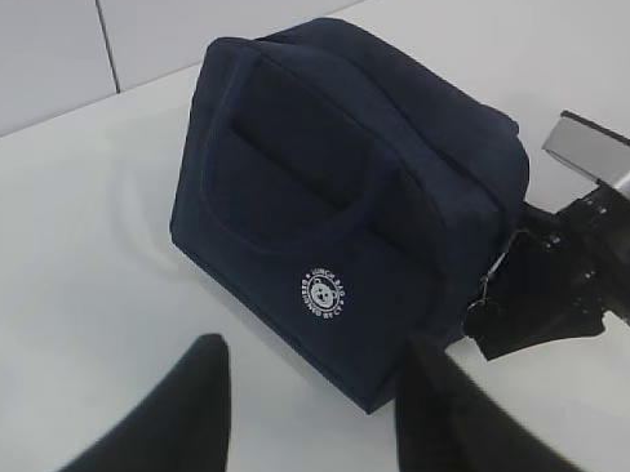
**Question:** depth check: the point at (x=253, y=332) beyond the bag at pixel (x=342, y=194)? Yes or no?
**Answer:** Yes

**Question:** From the camera, how far is the point at (x=173, y=386), in centimetres? Tell me briefly.
**Answer:** The point at (x=173, y=386) appears at a camera distance of 10 cm.

**Question:** What's the depth of the point at (x=244, y=235) in this frame, in centimetres? Tell me briefly.
**Answer:** The point at (x=244, y=235) appears at a camera distance of 43 cm.

